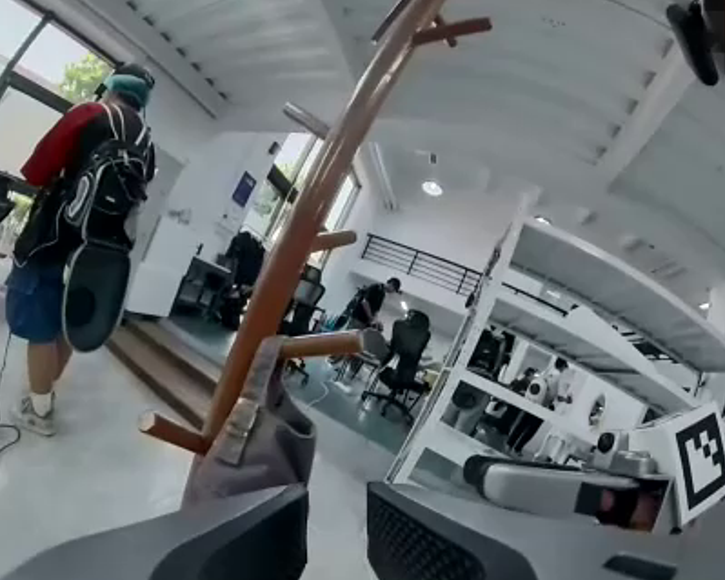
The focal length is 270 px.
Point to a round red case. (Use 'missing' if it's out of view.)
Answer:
missing
